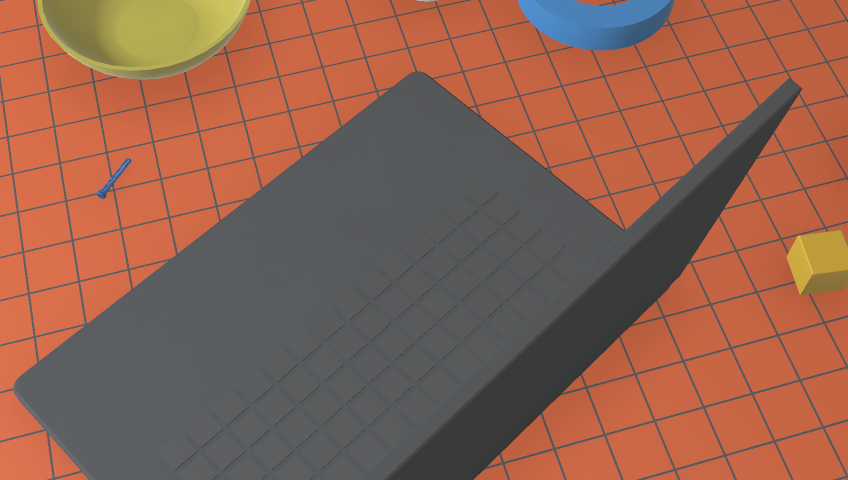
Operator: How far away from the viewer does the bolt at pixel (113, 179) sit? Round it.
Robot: 30 in.
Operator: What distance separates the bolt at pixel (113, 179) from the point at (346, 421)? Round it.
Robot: approx 9 in
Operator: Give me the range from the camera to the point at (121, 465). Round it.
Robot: It's roughly 26 in from the lens.
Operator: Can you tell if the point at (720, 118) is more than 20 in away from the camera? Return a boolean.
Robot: True
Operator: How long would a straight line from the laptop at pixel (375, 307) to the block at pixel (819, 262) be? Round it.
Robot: It's about 11 in.
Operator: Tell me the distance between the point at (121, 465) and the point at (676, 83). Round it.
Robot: Roughly 17 in.
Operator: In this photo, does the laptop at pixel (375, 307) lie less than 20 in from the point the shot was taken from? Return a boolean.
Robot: False
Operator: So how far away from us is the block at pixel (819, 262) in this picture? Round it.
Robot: About 28 in from the camera.
